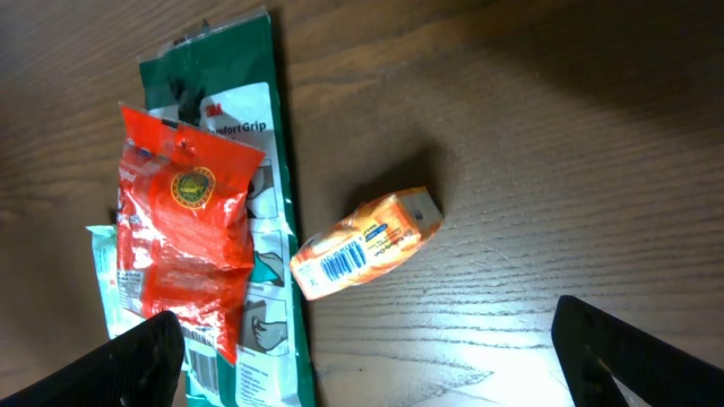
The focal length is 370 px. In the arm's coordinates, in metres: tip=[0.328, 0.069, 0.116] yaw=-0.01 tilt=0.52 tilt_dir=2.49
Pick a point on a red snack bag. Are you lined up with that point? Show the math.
Red snack bag: pixel (187, 169)
Spot straight below the gripper: (451, 238)
Error right in the picture: about -0.151 m
Error up in the picture: about 0.037 m
Picture right, in the arm's axes = (cos(yaw), sin(yaw)) = (cos(-0.01), sin(-0.01)) = (1.000, -0.010)
Picture up, in the arm's axes = (-sin(yaw), cos(yaw)) = (0.010, 1.000)
Move = error right * picture right + error up * picture up = -0.151 * (1.000, -0.010) + 0.037 * (0.010, 1.000) = (-0.151, 0.039) m
Goal = tip + move = (0.328, 0.069) + (-0.151, 0.039) = (0.177, 0.108) m
Length of the move = sqrt((-0.151)^2 + 0.039^2) = 0.156 m
Lined up (within 0.02 m)? 0.156 >= 0.02, so no
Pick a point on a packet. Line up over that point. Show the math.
Packet: pixel (378, 236)
Spot straight below the gripper: (451, 238)
Error right in the picture: about -0.024 m
Error up in the picture: about 0.009 m
Picture right, in the arm's axes = (cos(yaw), sin(yaw)) = (cos(-0.01), sin(-0.01)) = (1.000, -0.010)
Picture up, in the arm's axes = (-sin(yaw), cos(yaw)) = (0.010, 1.000)
Move = error right * picture right + error up * picture up = -0.024 * (1.000, -0.010) + 0.009 * (0.010, 1.000) = (-0.024, 0.009) m
Goal = tip + move = (0.328, 0.069) + (-0.024, 0.009) = (0.304, 0.078) m
Length of the move = sqrt((-0.024)^2 + 0.009^2) = 0.026 m
Lined up before moving (within 0.02 m)? 0.026 >= 0.02, so no
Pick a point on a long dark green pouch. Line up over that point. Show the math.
Long dark green pouch: pixel (209, 79)
Spot straight below the gripper: (451, 238)
Error right in the picture: about -0.167 m
Error up in the picture: about 0.097 m
Picture right, in the arm's axes = (cos(yaw), sin(yaw)) = (cos(-0.01), sin(-0.01)) = (1.000, -0.010)
Picture up, in the arm's axes = (-sin(yaw), cos(yaw)) = (0.010, 1.000)
Move = error right * picture right + error up * picture up = -0.167 * (1.000, -0.010) + 0.097 * (0.010, 1.000) = (-0.166, 0.099) m
Goal = tip + move = (0.328, 0.069) + (-0.166, 0.099) = (0.162, 0.168) m
Length of the move = sqrt((-0.166)^2 + 0.099^2) = 0.193 m
Lined up before moving (within 0.02 m)? 0.193 >= 0.02, so no
